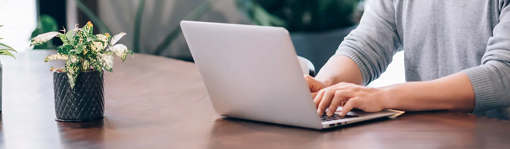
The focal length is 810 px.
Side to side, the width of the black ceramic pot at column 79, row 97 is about 0.3 feet.
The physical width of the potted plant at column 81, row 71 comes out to 0.7 feet.
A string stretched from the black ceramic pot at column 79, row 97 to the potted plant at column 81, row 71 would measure 0.2 feet.
